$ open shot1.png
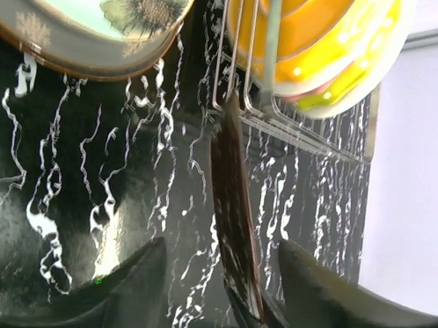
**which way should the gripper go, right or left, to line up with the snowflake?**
Left

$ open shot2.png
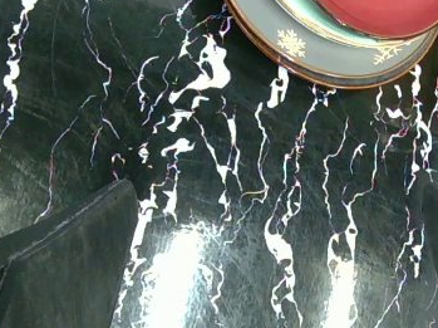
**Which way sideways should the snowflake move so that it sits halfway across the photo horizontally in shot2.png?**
Left

